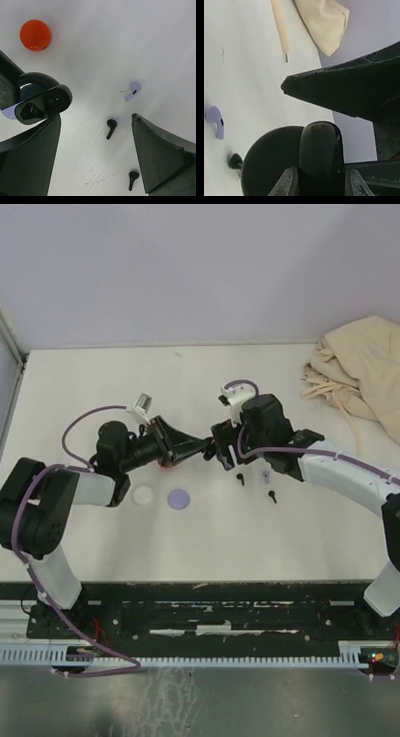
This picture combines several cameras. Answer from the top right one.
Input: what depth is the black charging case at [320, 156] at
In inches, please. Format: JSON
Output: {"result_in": 5.4}
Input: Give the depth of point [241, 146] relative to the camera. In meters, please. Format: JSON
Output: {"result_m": 0.367}
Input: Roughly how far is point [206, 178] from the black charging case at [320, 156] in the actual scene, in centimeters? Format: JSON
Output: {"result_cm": 19.3}
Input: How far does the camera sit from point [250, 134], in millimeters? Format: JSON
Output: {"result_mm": 391}
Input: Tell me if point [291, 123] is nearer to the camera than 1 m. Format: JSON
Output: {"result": true}
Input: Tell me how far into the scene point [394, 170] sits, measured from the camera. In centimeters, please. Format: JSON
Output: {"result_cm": 16.2}
